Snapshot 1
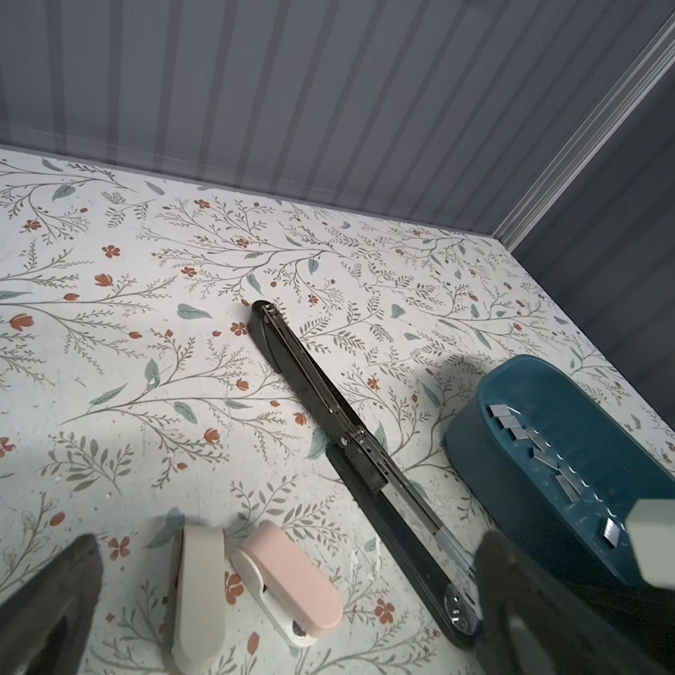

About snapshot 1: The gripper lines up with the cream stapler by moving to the left.
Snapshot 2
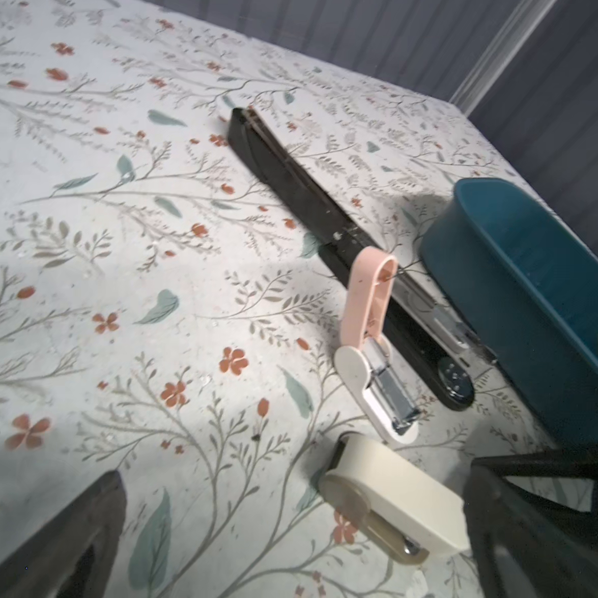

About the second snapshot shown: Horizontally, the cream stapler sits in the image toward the right.
